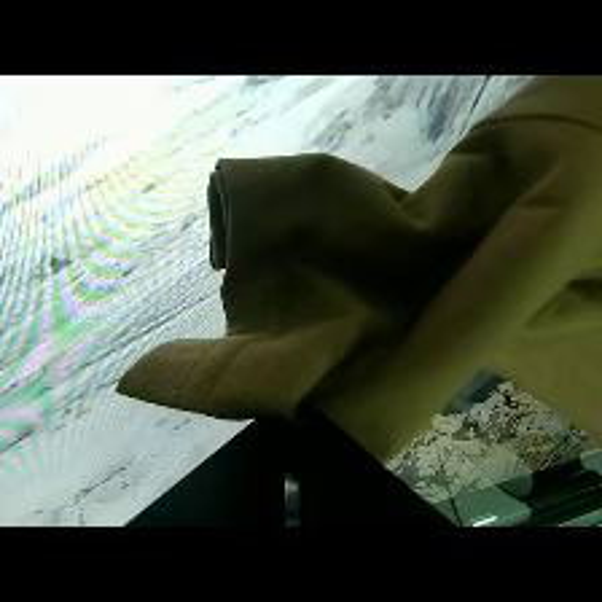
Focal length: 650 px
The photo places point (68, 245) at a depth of 22 centimetres.
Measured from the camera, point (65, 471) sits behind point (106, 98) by 9 centimetres.
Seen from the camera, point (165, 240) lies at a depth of 24 centimetres.
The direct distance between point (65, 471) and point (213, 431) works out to 7 centimetres.
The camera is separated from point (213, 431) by 32 centimetres.
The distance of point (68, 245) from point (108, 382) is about 7 centimetres.
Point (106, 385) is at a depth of 27 centimetres.
